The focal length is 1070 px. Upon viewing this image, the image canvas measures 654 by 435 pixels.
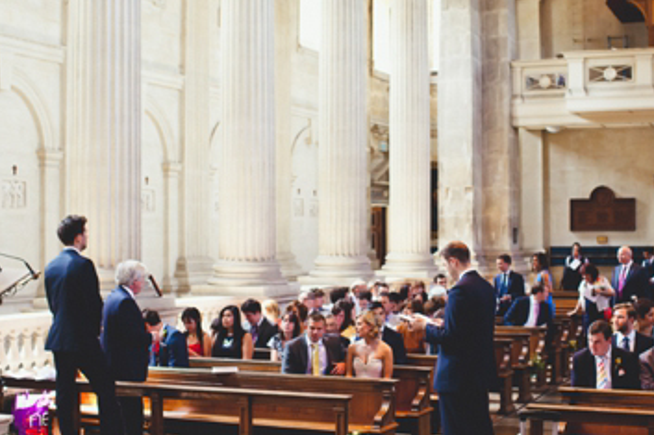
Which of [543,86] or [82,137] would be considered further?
[543,86]

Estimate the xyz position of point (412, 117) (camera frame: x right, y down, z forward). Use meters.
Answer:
(1.73, -2.03, 21.61)

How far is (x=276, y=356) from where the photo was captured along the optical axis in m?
11.8

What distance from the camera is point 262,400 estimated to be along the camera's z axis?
8.68 meters

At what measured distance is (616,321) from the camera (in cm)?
987

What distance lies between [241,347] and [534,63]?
15029 mm

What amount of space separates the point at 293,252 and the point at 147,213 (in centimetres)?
527

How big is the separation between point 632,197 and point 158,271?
41.7 ft

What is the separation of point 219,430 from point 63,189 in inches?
380

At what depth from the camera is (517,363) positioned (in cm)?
1332

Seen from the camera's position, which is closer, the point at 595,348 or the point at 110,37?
the point at 595,348

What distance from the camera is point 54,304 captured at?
8015mm

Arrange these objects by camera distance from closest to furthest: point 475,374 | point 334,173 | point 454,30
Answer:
1. point 475,374
2. point 334,173
3. point 454,30

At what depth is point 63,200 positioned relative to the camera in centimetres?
1812

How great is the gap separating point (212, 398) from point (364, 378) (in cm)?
135

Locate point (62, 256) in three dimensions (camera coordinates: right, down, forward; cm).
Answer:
(-196, 28, 807)

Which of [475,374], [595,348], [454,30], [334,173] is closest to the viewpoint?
[475,374]

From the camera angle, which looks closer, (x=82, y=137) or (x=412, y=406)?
(x=412, y=406)

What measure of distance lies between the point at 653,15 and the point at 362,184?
9570 mm

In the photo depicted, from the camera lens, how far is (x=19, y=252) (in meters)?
17.2

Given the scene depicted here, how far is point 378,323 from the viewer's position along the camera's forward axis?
10.4 m

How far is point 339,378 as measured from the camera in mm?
9128

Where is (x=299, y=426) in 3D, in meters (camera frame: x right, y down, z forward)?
(-0.22, 1.71, 8.91)
